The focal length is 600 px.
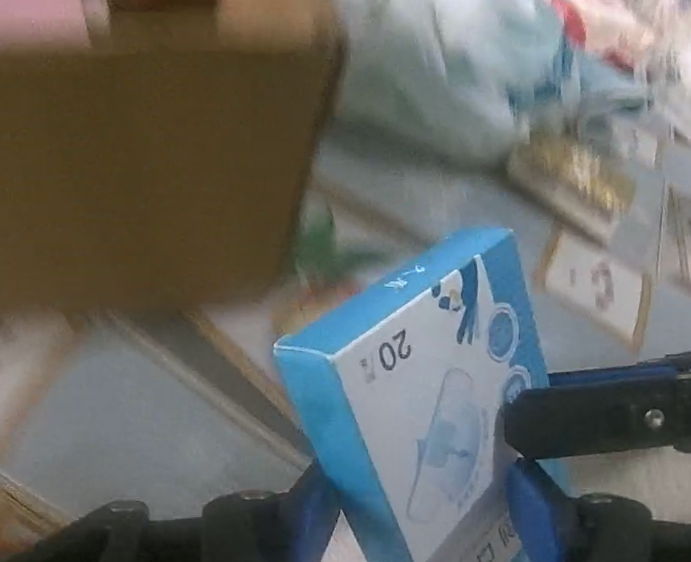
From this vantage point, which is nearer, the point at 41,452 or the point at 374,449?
the point at 374,449

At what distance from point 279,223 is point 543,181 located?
0.19m

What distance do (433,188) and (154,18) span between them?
9.04 inches

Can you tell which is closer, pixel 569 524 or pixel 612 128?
pixel 569 524

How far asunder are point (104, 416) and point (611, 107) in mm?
377

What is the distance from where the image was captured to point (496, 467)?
0.13 metres

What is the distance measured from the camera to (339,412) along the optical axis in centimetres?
10.7

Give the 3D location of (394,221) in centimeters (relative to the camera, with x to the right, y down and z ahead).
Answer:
(2.4, -2.9, 29.6)

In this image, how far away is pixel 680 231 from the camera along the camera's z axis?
37.4cm

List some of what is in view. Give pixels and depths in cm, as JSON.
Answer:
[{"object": "patterned table", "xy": [113, 407], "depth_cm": 20.0}, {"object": "gold-topped packet", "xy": [571, 173], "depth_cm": 32.5}, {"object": "brown cardboard carton", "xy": [42, 157], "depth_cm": 15.6}]

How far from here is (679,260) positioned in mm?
350

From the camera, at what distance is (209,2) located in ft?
1.27

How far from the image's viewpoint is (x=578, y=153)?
0.34m

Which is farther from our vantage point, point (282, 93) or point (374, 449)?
point (282, 93)

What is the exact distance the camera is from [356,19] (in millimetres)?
299

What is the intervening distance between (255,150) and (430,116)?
161 millimetres

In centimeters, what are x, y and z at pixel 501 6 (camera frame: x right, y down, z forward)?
(8.0, -15.1, 29.8)

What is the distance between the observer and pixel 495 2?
29.5cm
